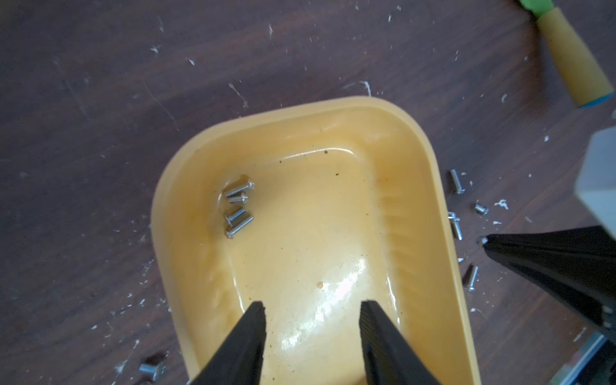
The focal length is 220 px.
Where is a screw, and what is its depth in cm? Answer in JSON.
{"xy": [458, 190], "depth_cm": 21.5}
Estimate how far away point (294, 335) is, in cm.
18.3
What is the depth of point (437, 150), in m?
0.214
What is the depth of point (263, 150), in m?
0.173
